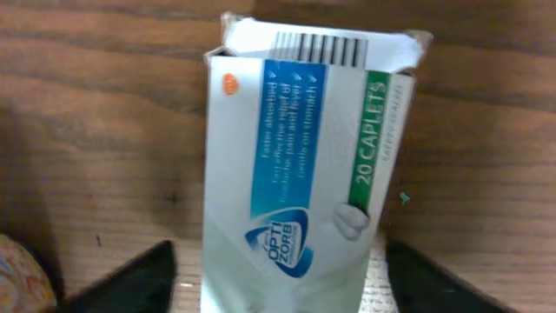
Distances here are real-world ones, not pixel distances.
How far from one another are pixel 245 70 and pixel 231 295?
56 millimetres

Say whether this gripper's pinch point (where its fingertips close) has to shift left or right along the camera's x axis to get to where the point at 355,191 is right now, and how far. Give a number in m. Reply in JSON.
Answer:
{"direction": "right", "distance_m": 0.018}

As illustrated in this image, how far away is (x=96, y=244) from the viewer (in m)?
0.108

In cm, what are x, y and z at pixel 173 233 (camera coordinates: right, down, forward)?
(-3.9, 2.8, 10.2)

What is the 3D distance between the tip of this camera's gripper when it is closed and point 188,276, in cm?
3.7

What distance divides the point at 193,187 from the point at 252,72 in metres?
0.053

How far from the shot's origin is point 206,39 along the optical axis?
3.41 inches

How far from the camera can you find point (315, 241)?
0.221 ft

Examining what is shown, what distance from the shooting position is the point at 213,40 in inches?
3.40

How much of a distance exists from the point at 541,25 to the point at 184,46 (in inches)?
3.98

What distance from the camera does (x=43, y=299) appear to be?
107 millimetres

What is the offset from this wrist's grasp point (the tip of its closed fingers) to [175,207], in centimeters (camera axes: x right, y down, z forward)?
(-3.6, -1.6, 0.5)

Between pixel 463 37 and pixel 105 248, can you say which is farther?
pixel 105 248

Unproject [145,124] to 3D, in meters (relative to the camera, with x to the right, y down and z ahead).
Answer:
(-0.046, -0.011, 0.095)

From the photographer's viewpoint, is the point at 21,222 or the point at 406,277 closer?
the point at 406,277

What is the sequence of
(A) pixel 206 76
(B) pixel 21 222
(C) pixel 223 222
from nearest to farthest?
(C) pixel 223 222 < (A) pixel 206 76 < (B) pixel 21 222

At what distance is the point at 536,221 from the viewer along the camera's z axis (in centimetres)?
8.7

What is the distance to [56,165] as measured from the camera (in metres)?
0.102

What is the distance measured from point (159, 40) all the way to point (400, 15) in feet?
0.239

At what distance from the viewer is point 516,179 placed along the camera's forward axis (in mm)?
84

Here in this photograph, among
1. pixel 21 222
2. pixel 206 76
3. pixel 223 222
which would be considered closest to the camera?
pixel 223 222

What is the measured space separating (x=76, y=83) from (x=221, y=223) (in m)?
0.073

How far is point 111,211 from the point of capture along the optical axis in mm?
104

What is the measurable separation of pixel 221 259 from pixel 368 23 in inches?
3.00

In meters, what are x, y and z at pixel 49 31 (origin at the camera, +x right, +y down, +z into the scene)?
(-0.076, -0.041, 0.092)
